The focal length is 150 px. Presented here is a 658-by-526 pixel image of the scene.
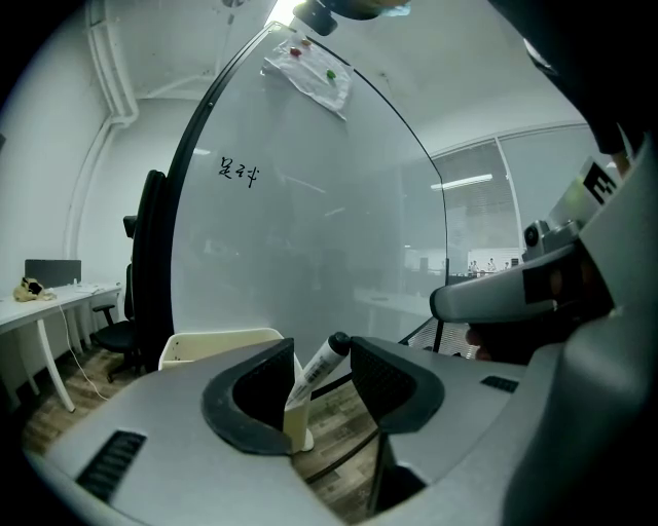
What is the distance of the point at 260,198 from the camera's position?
17.4cm

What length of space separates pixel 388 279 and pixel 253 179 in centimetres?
34.0

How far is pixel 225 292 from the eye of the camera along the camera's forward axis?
0.499ft

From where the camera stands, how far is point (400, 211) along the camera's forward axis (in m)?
0.41

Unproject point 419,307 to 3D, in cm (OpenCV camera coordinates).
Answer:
(35.5, 17.0, 53.0)

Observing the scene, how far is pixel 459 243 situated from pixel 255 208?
1.94 m

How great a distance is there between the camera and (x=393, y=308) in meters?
0.39

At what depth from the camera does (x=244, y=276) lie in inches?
6.50

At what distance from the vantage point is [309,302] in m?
0.22

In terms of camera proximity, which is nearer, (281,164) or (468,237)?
(281,164)

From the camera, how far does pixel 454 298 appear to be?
3.20 inches

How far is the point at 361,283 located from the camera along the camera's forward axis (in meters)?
0.29

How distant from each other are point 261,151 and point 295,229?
116mm

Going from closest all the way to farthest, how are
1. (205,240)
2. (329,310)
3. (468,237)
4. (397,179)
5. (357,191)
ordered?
1. (205,240)
2. (329,310)
3. (357,191)
4. (397,179)
5. (468,237)

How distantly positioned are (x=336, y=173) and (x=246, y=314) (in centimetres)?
26.1

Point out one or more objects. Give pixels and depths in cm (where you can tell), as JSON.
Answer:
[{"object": "white whiteboard marker", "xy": [312, 374]}, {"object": "cream marker box", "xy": [211, 347], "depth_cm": 13.1}]

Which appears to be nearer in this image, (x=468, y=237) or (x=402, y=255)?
(x=402, y=255)

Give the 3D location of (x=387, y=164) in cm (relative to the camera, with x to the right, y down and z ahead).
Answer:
(16.3, -26.8, 36.5)
